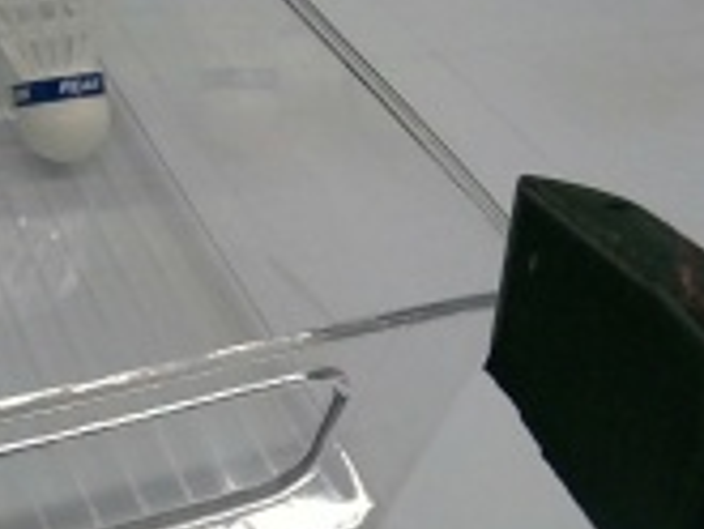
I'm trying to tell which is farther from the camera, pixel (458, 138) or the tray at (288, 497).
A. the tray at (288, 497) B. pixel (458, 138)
B.
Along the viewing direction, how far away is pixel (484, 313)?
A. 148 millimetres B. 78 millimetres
A.
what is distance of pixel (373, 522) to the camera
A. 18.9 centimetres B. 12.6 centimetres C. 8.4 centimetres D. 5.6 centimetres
A.
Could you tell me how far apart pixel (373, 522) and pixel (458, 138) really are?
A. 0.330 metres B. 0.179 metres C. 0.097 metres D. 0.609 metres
B.
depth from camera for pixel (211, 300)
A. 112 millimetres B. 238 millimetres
B.
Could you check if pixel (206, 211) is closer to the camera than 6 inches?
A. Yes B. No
B.
